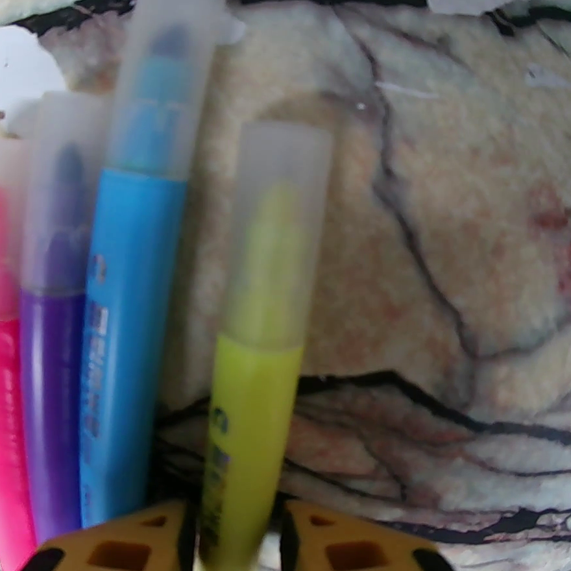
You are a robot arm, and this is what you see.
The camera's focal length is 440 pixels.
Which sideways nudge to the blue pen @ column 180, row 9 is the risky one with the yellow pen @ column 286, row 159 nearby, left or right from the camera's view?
Right
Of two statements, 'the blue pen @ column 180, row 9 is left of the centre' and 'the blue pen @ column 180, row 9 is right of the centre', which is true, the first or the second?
The first
